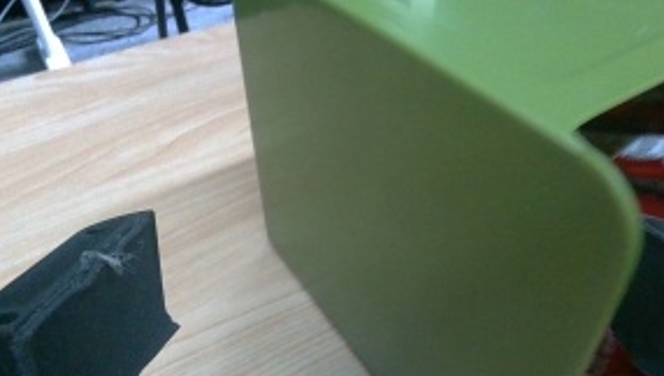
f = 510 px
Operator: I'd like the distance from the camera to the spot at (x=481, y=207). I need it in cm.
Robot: 9.4 centimetres
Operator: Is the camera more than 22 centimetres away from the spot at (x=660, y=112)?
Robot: no
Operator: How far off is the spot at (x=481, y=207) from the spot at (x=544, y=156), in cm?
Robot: 2.0 centimetres
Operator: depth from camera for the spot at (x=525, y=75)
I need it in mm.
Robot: 89 millimetres
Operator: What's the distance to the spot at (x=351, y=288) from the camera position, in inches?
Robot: 6.5 inches
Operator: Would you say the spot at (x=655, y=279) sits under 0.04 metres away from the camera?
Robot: no
